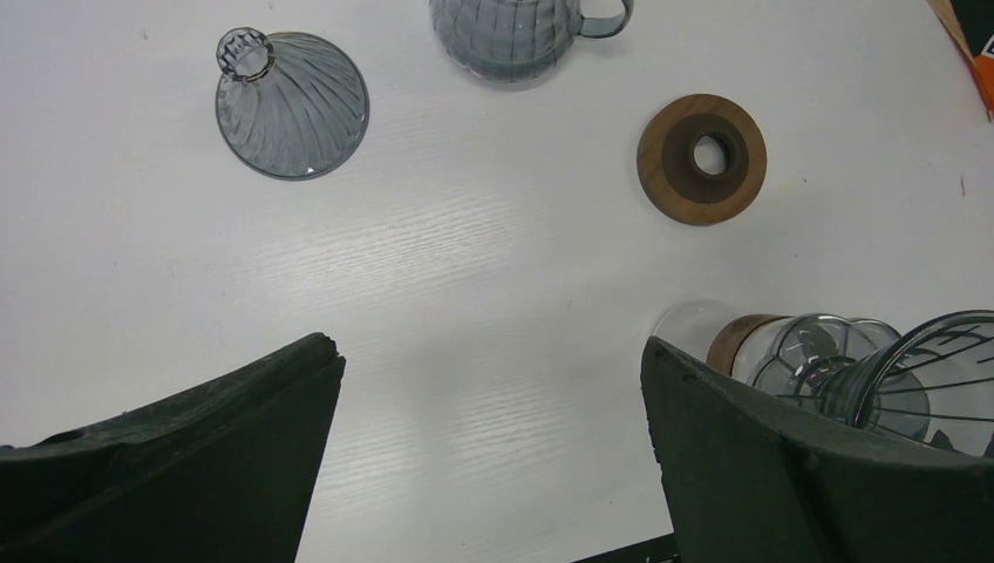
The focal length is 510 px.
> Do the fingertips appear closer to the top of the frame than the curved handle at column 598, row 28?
no
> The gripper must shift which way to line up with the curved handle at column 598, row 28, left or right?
right
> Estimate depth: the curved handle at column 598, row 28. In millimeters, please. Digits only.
365
